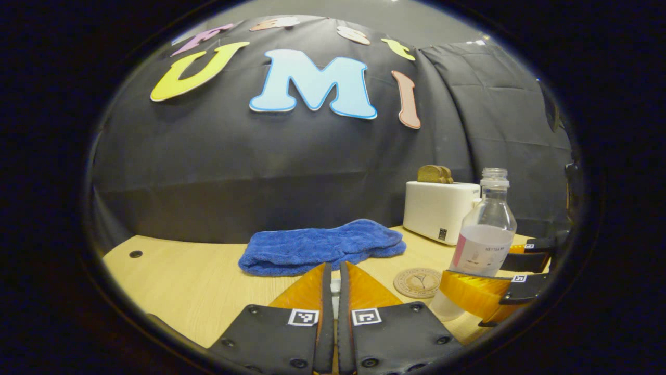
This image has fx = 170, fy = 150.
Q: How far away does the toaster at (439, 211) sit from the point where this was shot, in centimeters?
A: Somewhere near 35.0 cm.
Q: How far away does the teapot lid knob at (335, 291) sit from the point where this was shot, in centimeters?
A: Somewhere near 9.1 cm.
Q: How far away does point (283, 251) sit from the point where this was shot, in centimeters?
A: Somewhere near 30.3 cm.
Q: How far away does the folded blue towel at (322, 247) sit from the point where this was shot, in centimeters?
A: Somewhere near 32.1 cm.
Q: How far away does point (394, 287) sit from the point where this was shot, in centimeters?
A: Somewhere near 21.1 cm.
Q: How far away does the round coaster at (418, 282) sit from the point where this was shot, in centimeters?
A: Somewhere near 20.4 cm.
